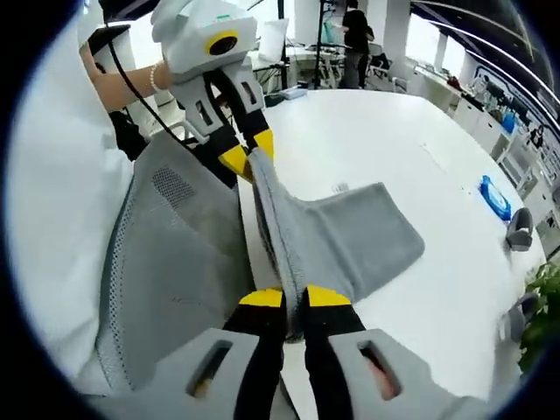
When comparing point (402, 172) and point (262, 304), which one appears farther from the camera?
point (402, 172)

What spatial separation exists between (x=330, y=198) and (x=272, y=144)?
19.1 centimetres

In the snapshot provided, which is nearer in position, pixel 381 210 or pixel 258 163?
pixel 258 163

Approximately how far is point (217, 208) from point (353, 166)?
0.305 metres

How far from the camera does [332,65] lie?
1854mm

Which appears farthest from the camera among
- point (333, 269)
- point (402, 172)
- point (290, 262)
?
point (402, 172)

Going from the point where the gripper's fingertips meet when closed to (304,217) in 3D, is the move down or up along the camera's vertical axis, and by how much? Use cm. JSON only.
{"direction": "up", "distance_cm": 3.2}

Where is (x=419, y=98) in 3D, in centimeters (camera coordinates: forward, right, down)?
(82.7, 83.4, -67.9)

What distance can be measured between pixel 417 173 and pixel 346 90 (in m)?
0.595

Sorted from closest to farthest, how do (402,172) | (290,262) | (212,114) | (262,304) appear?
1. (262,304)
2. (290,262)
3. (212,114)
4. (402,172)

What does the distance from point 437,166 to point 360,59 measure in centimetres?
225.0

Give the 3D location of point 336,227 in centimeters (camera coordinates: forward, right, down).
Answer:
(30.2, 7.8, 4.1)

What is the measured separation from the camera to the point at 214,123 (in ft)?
0.490

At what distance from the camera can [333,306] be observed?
7.8 cm

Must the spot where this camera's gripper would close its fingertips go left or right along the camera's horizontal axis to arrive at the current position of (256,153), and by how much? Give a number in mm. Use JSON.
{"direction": "left", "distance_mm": 42}

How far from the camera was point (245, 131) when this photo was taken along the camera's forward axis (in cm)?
17.2

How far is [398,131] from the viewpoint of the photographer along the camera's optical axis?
522 mm

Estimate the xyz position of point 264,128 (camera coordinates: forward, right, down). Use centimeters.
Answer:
(17.7, -2.6, -7.7)

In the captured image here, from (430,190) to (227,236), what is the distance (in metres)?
0.466

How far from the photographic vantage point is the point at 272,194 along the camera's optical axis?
144 mm

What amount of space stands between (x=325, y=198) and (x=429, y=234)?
0.232 meters

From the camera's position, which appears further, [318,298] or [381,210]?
[381,210]

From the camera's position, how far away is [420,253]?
0.883 ft

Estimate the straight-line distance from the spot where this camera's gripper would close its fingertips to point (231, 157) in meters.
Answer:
0.124

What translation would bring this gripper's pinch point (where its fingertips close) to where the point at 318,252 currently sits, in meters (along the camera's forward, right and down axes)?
(0.146, 0.033, 0.019)

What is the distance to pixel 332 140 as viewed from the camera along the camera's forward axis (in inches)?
18.58

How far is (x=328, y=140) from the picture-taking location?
0.470m
